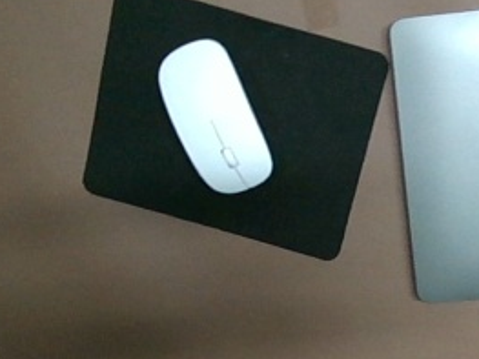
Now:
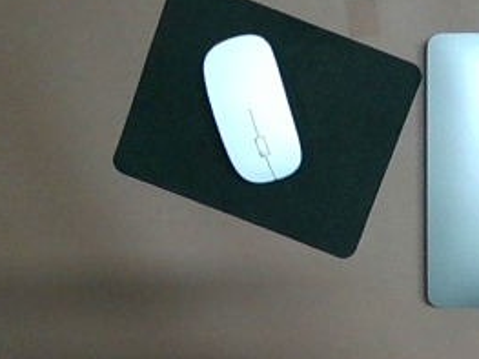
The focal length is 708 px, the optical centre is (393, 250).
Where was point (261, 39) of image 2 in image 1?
[215, 43]
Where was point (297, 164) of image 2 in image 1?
[269, 171]
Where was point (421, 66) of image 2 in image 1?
[386, 54]
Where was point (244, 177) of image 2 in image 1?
[216, 189]
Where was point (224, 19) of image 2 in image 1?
[175, 25]
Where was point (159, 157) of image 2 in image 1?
[128, 175]
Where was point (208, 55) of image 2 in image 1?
[162, 66]
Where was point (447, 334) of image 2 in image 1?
[441, 327]
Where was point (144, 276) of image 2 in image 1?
[131, 294]
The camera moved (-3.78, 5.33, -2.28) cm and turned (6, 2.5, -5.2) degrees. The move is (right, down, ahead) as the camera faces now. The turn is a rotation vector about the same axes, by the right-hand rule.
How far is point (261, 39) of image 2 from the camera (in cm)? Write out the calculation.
Match in image 1: (215, 43)
Lens distortion: small
Corrected for the turn = (215, 43) rotated by (-6, -2.5, 5.2) degrees = (203, 103)
Parallax in y = 103 − 39 = 64 px
Pixels from centre = 103 − 250 = -147 px
Depth = (focal length × move down − pixels from centre × move ahead) / parallax = (708 × 5.33 − (-147) × (-2.28)) / 64 = (3773.64 − 335.16) / 64 = 3438.48 / 64 = 53.7 cm
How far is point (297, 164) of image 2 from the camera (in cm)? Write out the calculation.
Match in image 1: (269, 171)
Lens distortion: small
Corrected for the turn = (269, 171) rotated by (-6, -2.5, 5.2) degrees = (242, 233)
Parallax in y = 233 − 164 = 69 px
Pixels from centre = 233 − 250 = -17 px
Depth = (focal length × move down − pixels from centre × move ahead) / parallax = (708 × 5.33 − (-17) × (-2.28)) / 69 = (3773.64 − 38.76) / 69 = 3734.88 / 69 = 54.1 cm
